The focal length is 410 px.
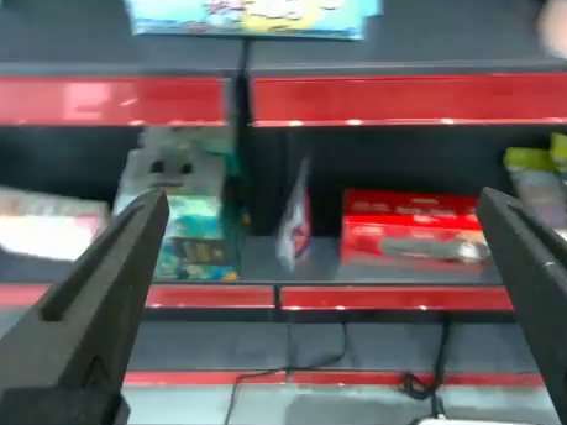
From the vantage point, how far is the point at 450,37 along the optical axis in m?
0.346

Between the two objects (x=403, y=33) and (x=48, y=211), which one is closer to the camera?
(x=403, y=33)

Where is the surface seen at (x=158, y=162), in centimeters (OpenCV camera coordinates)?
(-16.7, -6.7, 55.0)

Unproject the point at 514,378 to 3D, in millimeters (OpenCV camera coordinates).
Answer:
(566, 407, 965)

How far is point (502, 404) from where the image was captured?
3.248 ft

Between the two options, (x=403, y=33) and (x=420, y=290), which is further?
(x=420, y=290)

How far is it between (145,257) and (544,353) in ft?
0.332

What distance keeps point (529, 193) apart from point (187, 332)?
0.834m

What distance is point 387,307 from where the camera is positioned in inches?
26.73

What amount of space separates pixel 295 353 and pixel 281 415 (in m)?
0.186

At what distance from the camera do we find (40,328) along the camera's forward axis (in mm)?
80

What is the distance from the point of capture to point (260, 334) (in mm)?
1023

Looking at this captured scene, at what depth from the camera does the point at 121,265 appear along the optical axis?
0.317 ft

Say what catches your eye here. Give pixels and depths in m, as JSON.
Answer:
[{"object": "red box", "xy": [413, 226], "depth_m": 0.581}, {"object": "green box", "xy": [190, 218], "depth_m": 0.515}, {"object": "pale wrapped pack", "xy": [38, 221], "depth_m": 0.651}]

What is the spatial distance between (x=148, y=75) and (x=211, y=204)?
214 millimetres

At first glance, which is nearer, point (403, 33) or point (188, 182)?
point (403, 33)

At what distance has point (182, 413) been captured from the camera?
103.2 cm

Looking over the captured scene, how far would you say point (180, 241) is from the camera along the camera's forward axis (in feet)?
1.837
